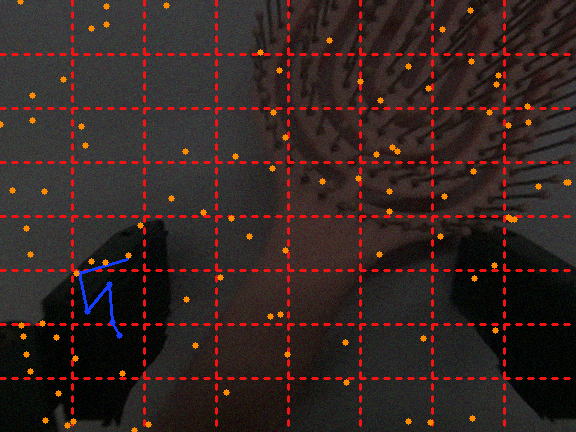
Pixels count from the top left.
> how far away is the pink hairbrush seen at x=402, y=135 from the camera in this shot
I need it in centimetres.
about 8.2 cm
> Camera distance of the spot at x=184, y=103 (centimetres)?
about 10.4 cm
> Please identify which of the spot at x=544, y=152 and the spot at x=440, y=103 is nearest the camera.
the spot at x=440, y=103
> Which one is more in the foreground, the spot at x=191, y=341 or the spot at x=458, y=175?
the spot at x=458, y=175
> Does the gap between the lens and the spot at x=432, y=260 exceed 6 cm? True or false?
true
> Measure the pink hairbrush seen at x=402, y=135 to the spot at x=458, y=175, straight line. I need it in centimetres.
about 1.4 cm
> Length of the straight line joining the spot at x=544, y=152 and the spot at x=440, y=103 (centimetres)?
about 4.2 cm
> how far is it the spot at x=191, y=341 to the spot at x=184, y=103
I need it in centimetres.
about 6.2 cm
